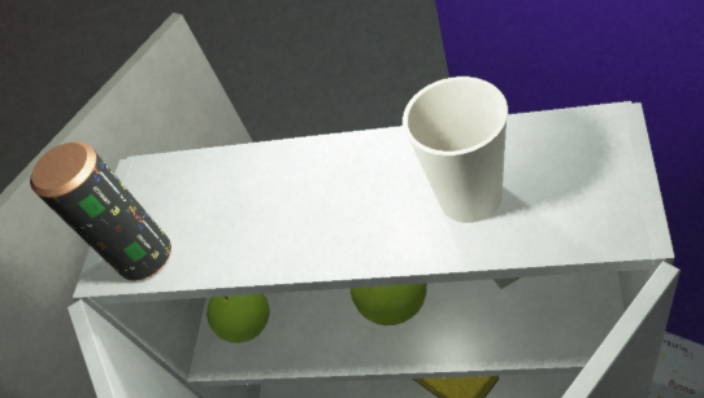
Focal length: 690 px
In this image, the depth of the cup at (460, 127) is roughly 0.564 m.
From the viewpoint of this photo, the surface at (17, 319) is 1.056 m away.
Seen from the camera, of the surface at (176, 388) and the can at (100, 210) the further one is the surface at (176, 388).
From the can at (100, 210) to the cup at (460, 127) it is 0.291 m.
